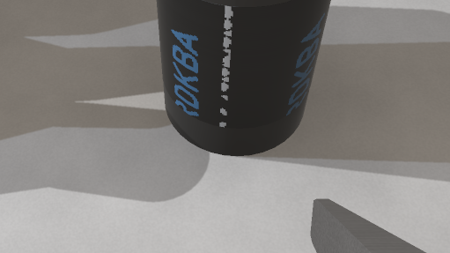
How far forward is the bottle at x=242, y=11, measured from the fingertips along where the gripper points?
Approx. 0.013 m.
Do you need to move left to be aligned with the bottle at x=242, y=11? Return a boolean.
False
